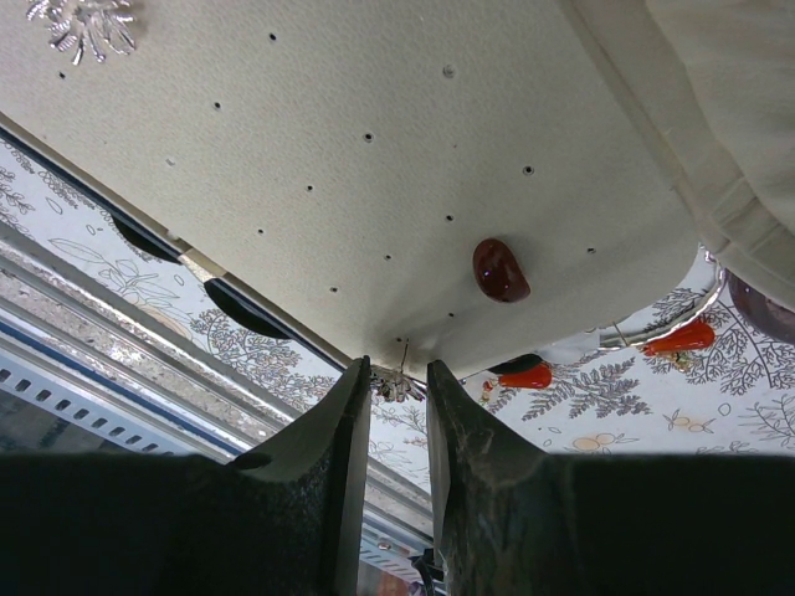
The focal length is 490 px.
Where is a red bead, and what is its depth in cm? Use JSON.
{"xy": [498, 272], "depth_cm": 11.1}
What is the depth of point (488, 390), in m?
0.20
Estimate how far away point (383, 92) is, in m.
0.09
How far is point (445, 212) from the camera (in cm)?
10.8
